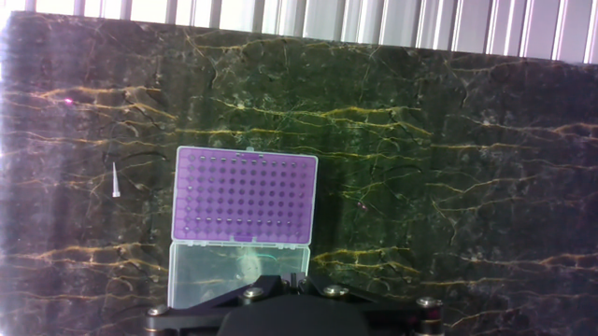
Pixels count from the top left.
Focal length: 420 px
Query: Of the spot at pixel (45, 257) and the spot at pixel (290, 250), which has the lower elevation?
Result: spot at pixel (45, 257)
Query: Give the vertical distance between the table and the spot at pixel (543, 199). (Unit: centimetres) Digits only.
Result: 0.0
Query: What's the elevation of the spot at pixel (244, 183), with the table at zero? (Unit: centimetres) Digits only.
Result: 4.4
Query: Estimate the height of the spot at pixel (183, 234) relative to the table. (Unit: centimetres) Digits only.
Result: 4.4
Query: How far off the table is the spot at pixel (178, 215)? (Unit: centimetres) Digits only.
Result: 4.4
